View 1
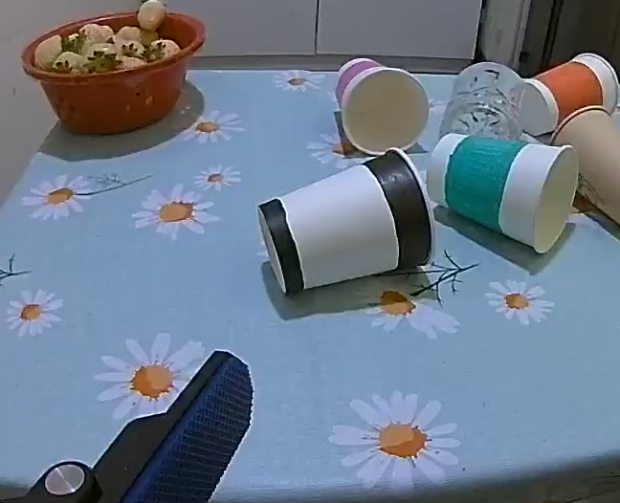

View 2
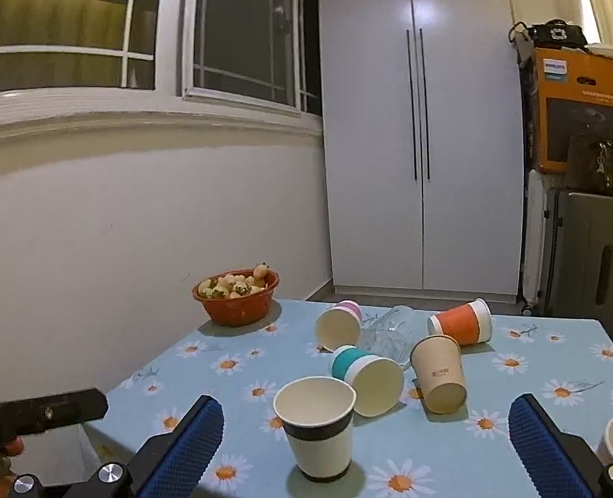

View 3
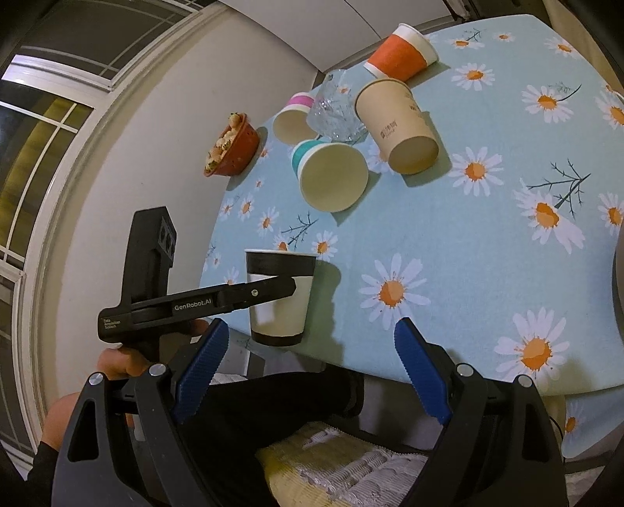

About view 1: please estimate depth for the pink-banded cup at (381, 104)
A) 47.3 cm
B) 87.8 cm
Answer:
A) 47.3 cm
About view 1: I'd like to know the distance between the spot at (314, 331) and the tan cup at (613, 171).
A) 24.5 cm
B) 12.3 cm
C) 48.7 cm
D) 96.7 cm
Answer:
A) 24.5 cm
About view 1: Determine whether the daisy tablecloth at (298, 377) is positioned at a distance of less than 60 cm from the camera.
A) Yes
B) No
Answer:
A) Yes
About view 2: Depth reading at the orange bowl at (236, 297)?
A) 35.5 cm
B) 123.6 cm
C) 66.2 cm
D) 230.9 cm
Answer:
C) 66.2 cm
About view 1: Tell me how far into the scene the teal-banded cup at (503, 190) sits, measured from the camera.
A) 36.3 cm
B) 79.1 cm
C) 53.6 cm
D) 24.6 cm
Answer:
A) 36.3 cm
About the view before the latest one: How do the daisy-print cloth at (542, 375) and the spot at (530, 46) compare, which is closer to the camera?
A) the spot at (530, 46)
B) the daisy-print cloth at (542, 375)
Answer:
B) the daisy-print cloth at (542, 375)
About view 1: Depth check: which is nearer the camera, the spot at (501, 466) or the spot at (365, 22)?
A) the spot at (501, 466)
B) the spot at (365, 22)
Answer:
A) the spot at (501, 466)
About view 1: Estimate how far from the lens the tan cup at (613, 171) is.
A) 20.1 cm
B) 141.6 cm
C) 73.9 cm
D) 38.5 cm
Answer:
D) 38.5 cm
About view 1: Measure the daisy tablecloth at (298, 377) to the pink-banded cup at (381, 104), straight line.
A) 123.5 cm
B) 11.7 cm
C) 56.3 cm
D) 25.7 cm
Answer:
D) 25.7 cm
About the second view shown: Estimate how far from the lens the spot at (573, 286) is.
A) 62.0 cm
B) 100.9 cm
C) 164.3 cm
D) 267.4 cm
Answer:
B) 100.9 cm
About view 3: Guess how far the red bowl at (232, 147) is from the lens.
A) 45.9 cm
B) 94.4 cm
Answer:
A) 45.9 cm
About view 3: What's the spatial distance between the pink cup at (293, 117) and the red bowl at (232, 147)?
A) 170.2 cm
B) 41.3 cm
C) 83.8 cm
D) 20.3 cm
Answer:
D) 20.3 cm
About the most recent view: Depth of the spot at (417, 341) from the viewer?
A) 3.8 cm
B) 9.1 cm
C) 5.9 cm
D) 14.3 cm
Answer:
B) 9.1 cm
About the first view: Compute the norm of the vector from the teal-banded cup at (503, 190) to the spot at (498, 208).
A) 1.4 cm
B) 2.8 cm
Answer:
A) 1.4 cm
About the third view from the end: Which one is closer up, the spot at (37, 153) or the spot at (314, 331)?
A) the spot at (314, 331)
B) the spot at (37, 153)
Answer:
A) the spot at (314, 331)
